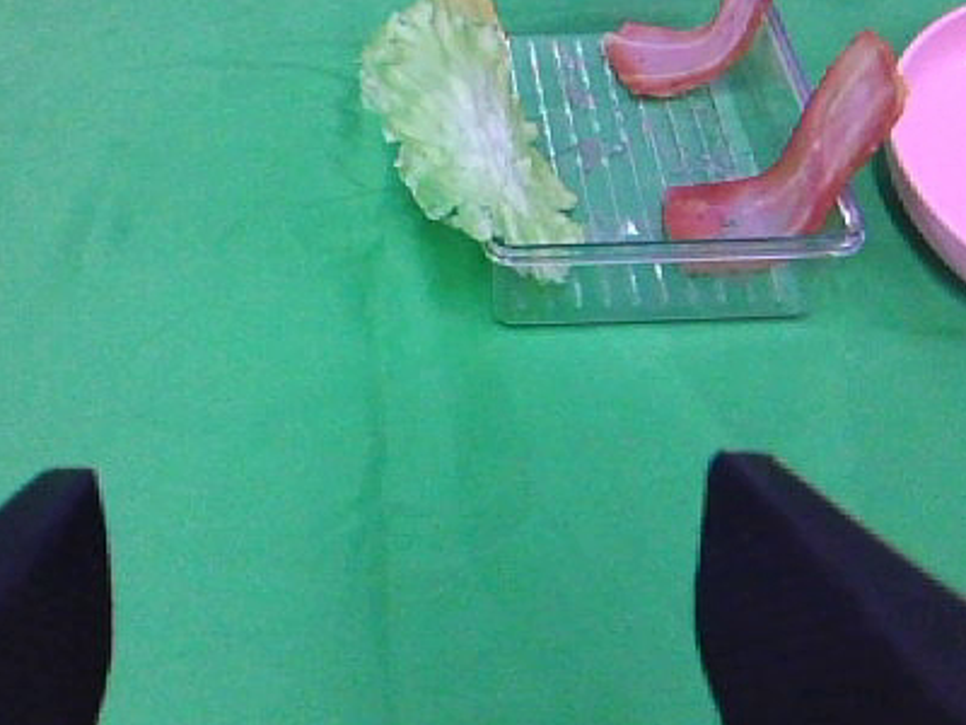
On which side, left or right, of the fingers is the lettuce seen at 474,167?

Right

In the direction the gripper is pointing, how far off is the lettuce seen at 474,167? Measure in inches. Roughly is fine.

Roughly 12 in

